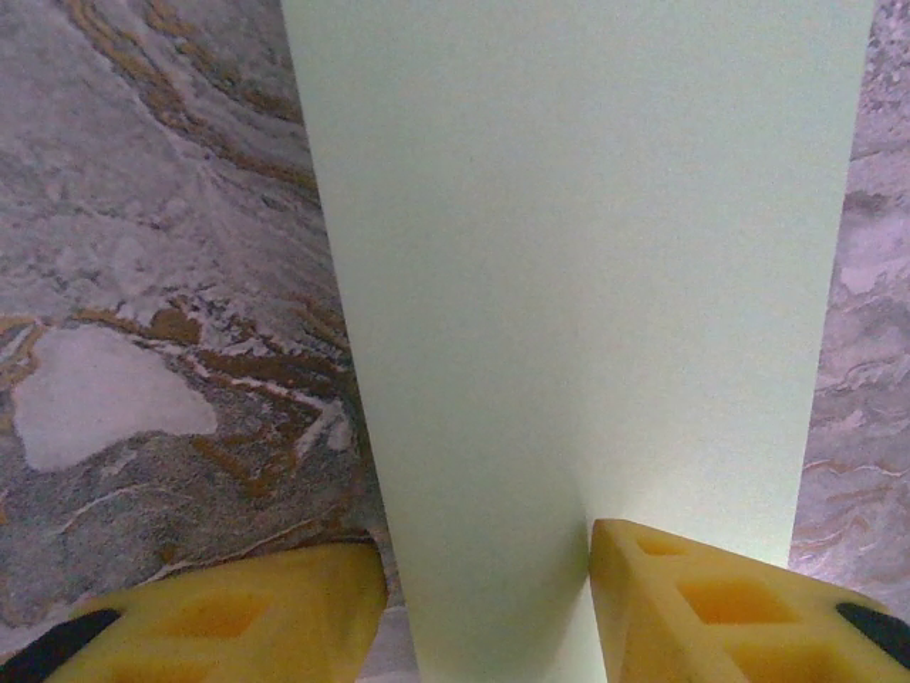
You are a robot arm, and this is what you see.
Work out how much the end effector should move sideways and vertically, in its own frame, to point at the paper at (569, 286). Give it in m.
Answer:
right by 0.014 meters, up by 0.044 meters
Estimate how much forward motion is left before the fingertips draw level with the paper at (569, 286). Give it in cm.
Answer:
0.8 centimeters
